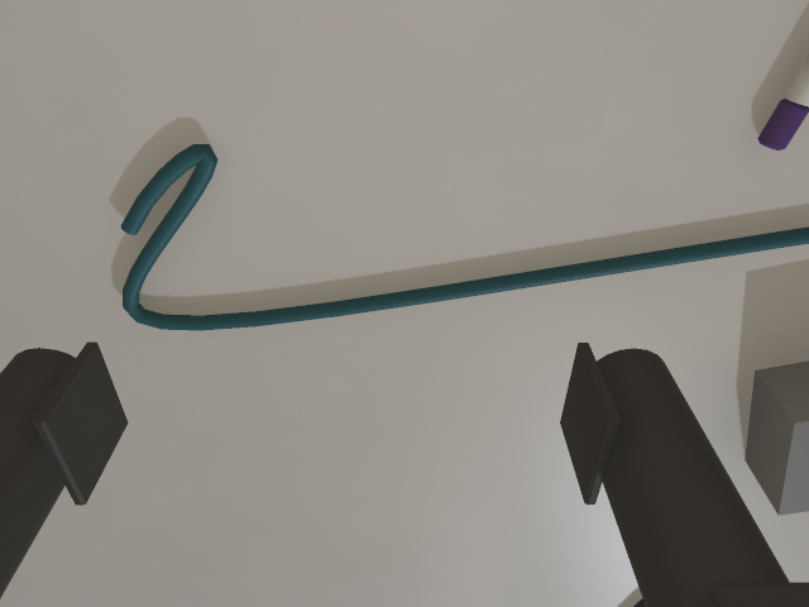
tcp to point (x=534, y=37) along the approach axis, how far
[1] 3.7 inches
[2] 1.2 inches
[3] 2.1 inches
[1]
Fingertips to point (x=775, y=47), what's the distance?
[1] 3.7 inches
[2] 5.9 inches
[2]
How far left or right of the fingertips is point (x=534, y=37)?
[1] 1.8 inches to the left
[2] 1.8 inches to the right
[2]
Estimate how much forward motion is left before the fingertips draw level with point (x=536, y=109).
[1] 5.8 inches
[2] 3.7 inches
[2]
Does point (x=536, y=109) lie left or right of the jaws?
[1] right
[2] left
[1]
